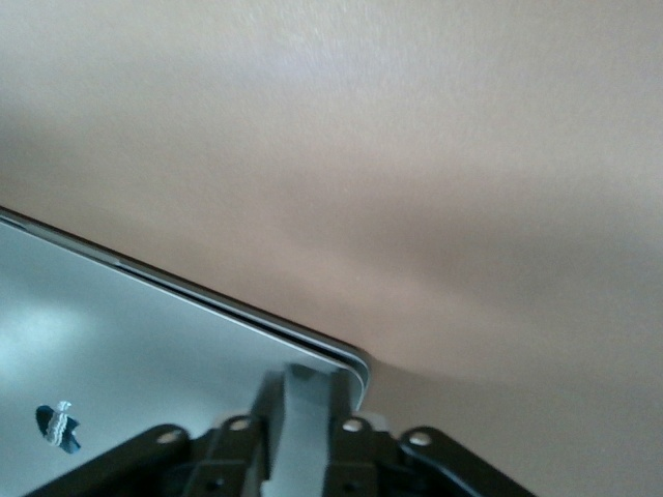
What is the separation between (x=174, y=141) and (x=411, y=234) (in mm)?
106

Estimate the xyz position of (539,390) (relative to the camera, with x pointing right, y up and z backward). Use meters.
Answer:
(0.083, -0.057, -0.161)

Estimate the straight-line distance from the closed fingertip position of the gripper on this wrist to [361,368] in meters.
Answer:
0.025

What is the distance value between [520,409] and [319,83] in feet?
0.504

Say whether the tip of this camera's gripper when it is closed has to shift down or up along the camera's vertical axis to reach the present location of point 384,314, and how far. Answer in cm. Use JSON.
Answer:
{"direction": "up", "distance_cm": 3.3}

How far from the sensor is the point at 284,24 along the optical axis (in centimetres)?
14.5

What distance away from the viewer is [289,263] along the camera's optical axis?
0.561ft

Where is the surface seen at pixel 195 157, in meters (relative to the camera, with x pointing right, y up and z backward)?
(-0.058, 0.039, -0.168)

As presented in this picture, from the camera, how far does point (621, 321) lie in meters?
0.147

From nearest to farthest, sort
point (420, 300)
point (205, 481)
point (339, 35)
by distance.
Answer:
1. point (205, 481)
2. point (339, 35)
3. point (420, 300)

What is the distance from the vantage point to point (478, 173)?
144 millimetres

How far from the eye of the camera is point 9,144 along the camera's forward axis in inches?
7.42

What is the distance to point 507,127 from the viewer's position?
13.8cm

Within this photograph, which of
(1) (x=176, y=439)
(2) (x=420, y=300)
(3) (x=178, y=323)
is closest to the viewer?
(1) (x=176, y=439)

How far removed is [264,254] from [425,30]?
0.105m

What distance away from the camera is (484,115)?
138 millimetres

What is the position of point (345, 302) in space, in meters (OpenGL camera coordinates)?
(0.005, -0.022, -0.170)

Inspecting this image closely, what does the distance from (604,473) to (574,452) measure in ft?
0.048

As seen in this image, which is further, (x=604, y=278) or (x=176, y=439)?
(x=604, y=278)

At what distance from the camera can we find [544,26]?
127 mm

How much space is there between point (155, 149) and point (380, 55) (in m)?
0.101

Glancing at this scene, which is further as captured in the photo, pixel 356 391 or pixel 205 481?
pixel 356 391

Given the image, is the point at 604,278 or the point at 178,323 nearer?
the point at 604,278

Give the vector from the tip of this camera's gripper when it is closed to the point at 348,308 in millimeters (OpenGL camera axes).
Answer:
(17, 35, -7)

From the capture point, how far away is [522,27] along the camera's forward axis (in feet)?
0.422

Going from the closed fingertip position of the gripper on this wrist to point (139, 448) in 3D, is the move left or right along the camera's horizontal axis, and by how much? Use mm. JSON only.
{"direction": "left", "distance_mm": 40}
